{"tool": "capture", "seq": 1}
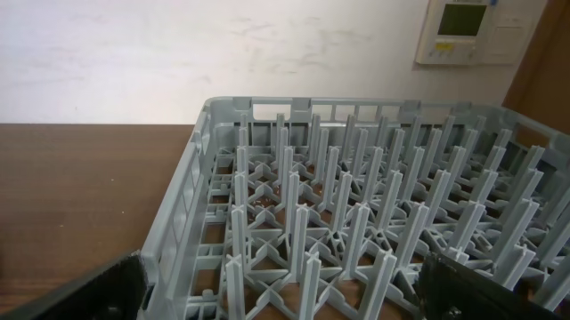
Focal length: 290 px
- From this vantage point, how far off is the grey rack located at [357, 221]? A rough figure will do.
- 10 inches.
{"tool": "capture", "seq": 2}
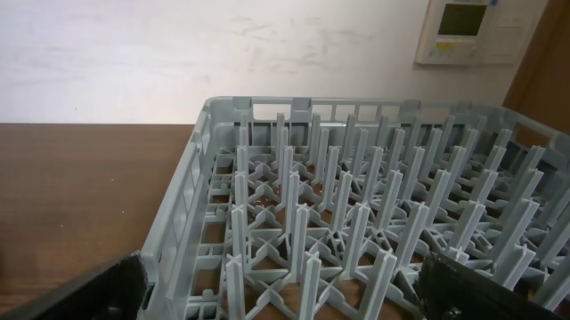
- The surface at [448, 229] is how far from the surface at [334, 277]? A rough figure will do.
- 6 inches.
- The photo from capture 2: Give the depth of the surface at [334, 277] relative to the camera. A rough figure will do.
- 11 inches.
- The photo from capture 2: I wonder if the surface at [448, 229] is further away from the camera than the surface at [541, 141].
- No.
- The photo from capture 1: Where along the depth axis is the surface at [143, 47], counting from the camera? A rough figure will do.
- 21 inches.
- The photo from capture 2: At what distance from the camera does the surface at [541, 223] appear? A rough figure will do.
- 14 inches.
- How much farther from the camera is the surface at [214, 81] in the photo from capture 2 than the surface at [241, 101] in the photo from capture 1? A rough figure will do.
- 5 inches.
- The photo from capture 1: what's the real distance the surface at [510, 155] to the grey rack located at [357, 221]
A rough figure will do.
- 15 inches.
